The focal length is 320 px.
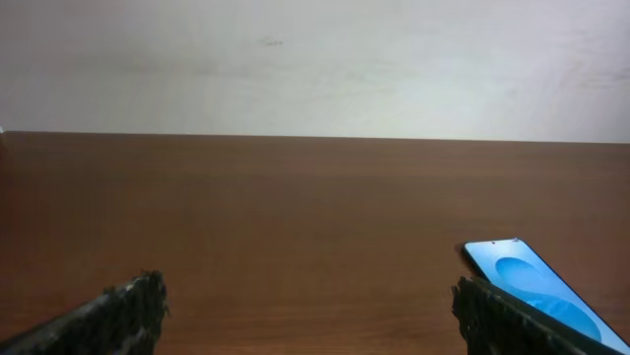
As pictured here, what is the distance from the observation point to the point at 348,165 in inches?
20.84

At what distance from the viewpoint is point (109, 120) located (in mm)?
608

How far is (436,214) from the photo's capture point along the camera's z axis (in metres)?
0.420

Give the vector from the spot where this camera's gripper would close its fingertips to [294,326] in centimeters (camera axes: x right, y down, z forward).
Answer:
(-1.7, 9.4, 17.9)

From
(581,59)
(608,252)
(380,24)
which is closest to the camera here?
(608,252)

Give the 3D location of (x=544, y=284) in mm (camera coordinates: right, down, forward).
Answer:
(225, 104, 310)

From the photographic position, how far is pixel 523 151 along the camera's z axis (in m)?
0.596

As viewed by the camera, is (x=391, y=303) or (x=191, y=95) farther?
(x=191, y=95)

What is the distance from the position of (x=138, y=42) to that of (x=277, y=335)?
0.527 metres

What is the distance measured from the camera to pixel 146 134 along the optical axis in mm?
611

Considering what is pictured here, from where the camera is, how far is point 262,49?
0.550 metres

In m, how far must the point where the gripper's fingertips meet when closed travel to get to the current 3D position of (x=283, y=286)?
0.230

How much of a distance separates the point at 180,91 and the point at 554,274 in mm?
612

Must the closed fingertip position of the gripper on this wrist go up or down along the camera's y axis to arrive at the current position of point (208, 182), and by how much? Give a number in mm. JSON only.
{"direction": "up", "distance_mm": 26}

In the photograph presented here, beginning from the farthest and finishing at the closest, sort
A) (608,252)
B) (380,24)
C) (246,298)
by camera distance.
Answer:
(380,24) → (608,252) → (246,298)

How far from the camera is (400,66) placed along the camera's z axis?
570 millimetres

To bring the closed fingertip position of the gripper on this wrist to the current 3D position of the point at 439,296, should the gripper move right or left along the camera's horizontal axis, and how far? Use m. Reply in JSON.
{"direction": "right", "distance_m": 0.120}

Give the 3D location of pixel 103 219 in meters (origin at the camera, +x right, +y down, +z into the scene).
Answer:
(-0.260, 0.051, 0.390)

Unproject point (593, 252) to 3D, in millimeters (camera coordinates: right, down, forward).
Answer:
(319, 86, 363)

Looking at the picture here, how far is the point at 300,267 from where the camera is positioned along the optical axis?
1.091 feet

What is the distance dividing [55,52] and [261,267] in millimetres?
541

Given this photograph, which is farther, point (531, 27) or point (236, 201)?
point (531, 27)

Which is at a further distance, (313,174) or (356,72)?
(356,72)

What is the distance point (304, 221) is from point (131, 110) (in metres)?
0.428

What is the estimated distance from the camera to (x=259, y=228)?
386 mm

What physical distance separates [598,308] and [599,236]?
133 mm

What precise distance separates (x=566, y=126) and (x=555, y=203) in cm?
28.1
